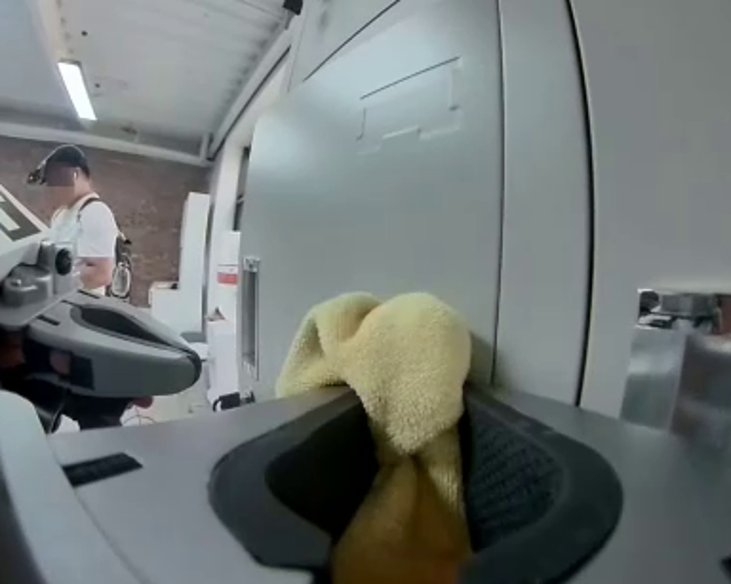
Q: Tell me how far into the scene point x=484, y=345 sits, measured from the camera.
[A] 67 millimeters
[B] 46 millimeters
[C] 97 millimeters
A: [C] 97 millimeters
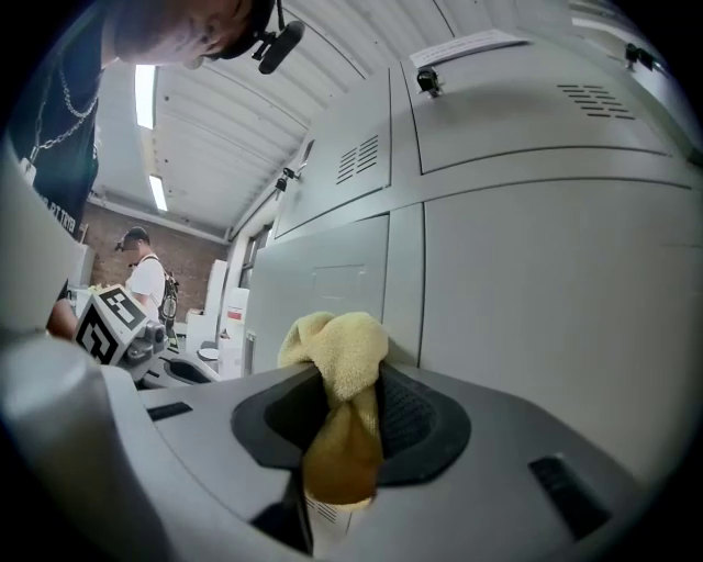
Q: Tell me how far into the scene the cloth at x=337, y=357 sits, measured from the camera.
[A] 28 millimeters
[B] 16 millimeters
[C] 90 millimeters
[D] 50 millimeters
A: [C] 90 millimeters
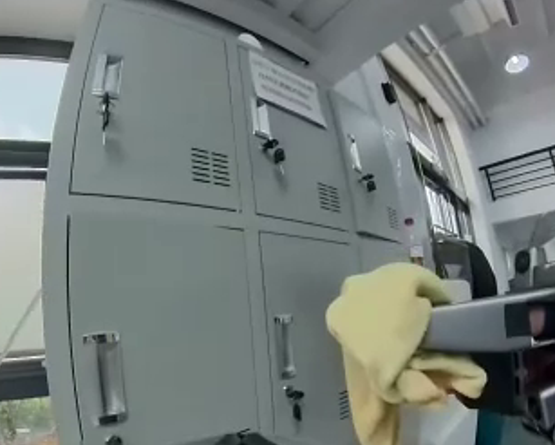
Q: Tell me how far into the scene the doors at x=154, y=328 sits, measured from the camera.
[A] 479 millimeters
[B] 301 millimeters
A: [B] 301 millimeters
